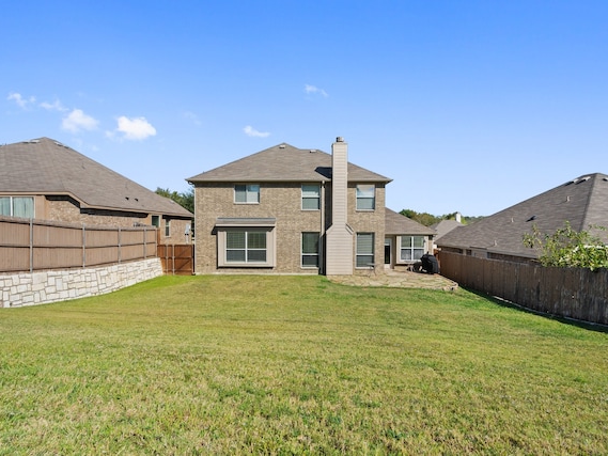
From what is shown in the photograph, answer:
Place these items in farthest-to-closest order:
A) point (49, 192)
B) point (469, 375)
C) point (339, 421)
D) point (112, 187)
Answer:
point (112, 187) > point (49, 192) > point (469, 375) > point (339, 421)

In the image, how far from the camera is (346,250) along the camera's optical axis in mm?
22661

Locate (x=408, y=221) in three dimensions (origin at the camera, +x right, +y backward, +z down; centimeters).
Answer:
(819, -2847, -50)

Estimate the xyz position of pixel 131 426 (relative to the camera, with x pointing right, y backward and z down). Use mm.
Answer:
(-1601, -3367, 1850)

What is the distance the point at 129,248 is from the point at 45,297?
6.17m

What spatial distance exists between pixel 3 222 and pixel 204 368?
11.0 meters

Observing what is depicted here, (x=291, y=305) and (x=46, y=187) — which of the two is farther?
(x=46, y=187)

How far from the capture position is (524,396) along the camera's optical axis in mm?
4638

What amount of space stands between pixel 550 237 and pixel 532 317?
7.75 meters

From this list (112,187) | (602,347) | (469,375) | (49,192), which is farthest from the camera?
(112,187)

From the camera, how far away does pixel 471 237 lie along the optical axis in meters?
28.4

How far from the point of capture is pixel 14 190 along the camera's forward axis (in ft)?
62.8

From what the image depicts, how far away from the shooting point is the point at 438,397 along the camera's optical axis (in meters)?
4.41

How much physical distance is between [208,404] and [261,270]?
19.1m

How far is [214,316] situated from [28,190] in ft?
50.6

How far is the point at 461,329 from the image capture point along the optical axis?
1013 centimetres

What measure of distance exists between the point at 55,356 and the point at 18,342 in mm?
1460

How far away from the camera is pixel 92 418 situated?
3481mm

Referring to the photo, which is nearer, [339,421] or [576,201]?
[339,421]

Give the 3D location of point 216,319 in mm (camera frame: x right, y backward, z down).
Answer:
(-2419, -10005, 2538)

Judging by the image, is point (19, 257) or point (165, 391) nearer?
point (165, 391)

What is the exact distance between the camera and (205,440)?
3208 mm

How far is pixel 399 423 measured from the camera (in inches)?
145
